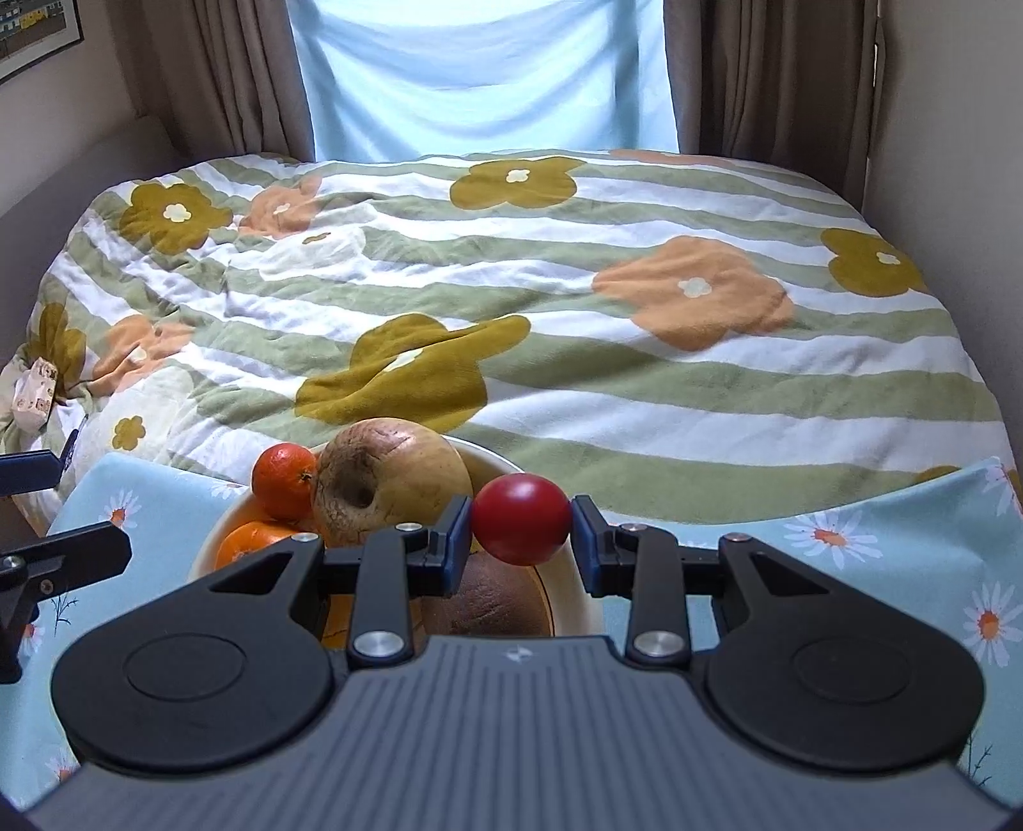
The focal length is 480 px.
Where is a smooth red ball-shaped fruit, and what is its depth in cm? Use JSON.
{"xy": [520, 512], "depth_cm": 12.7}
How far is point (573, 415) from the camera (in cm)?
50.2
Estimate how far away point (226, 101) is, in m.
1.044
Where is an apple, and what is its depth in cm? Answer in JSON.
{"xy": [385, 472], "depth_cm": 17.8}
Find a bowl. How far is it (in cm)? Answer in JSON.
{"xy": [573, 610], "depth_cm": 17.0}
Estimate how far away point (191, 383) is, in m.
0.627
